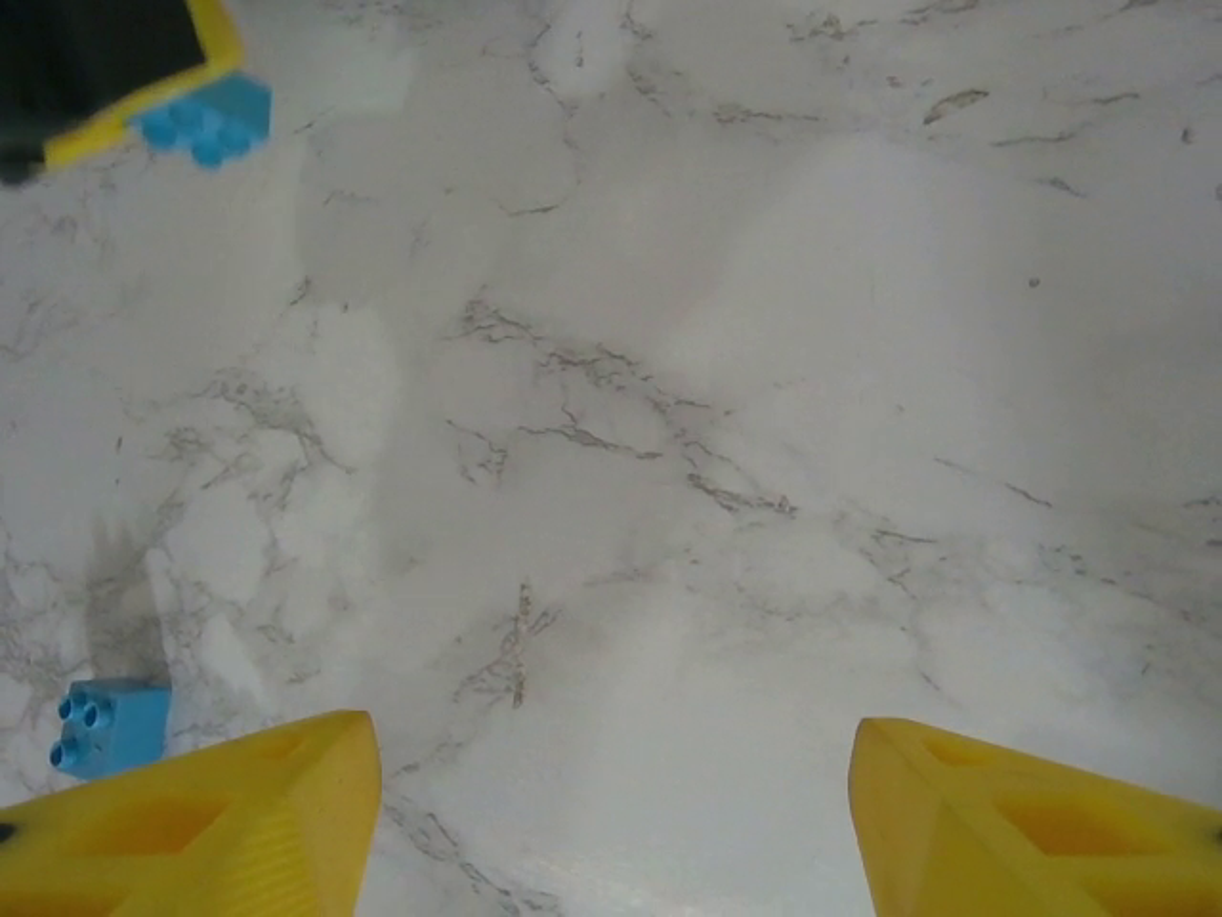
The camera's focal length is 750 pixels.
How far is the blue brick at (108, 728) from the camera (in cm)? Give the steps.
True span ≈ 3.4 cm
Opposite edges: (63, 723), (162, 736)
Span in pixels = √((162 - 63)² + (736 - 723)²) = 100 px
Distance from the camera = focal length · true span / span in pixels = 750 · 3.4 / 100 = 25.5 cm
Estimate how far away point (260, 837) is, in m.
0.065
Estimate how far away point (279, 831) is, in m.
0.068
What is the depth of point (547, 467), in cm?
21.8
